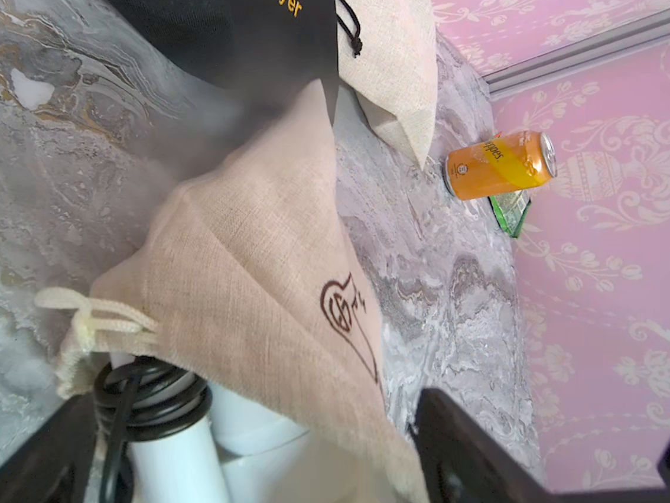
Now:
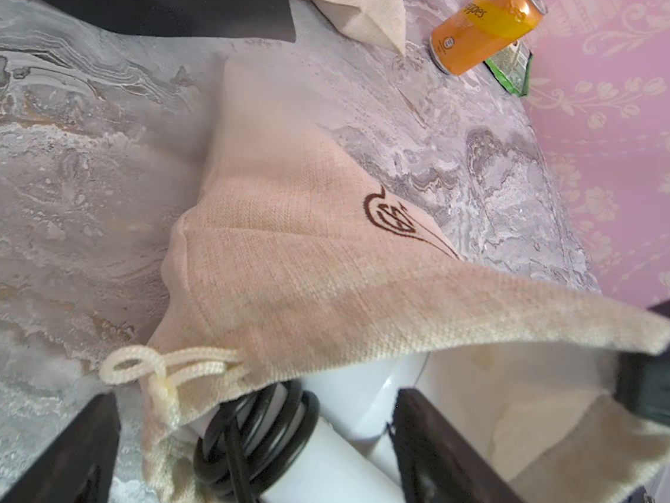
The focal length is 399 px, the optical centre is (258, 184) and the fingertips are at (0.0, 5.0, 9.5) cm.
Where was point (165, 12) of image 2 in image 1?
[234, 69]
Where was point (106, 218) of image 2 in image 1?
[122, 236]
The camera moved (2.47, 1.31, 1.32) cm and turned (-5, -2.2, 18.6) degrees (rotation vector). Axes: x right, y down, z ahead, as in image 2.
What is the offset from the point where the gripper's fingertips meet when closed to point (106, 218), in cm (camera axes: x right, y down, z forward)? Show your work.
Same point in image 1: (122, 236)
Lens distortion: small
With the camera's turn undone = (122, 236) rotated by (5, 2.2, -18.6) degrees = (158, 238)
Disparity in x = 158 − 106 = 52 px
Pixels from centre = 158 − 258 = -100 px
Depth = (focal length × move right − pixels from centre × move ahead) ÷ disparity = (399 × 2.47 − (-100) × 1.32) ÷ 52 = (985.53 − (-132)) ÷ 52 = 1117.53 ÷ 52 = 21.5 cm
Right of the camera = (x − centre x) × depth ÷ focal length = (106 − 258) × 21.5 ÷ 399 = -8.2 cm
Down from the camera = (y − centre y) × depth ÷ focal length = (218 − 184) × 21.5 ÷ 399 = 1.8 cm
From the fingertips = (right, down, depth) − fingertips = (-8.2, 1.8, 21.5) − (0.0, 5.0, 9.5) = (-8.2, -3.2, 12.0) cm
Between the fingers? no
